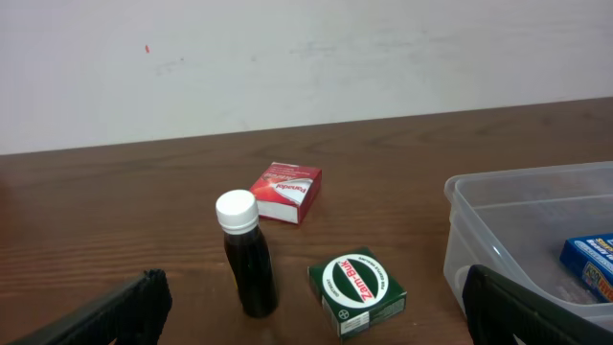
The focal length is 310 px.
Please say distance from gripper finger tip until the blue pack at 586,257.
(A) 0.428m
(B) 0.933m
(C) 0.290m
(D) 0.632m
C
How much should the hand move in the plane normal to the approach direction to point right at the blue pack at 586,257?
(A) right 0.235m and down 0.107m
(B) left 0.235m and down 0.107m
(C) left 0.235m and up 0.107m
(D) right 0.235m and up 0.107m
A
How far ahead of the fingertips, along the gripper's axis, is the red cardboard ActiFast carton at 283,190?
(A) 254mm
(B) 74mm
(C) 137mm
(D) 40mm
A
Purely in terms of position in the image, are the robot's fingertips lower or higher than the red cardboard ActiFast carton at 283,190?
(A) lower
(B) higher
A
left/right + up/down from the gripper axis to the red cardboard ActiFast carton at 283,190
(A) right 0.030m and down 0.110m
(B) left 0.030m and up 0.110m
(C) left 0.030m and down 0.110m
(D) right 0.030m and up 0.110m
C
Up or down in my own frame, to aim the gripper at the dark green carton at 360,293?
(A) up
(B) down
B
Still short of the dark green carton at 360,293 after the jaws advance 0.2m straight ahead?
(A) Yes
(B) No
B
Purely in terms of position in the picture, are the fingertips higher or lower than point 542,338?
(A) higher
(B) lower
A
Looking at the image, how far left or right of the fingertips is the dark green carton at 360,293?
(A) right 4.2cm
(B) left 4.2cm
A
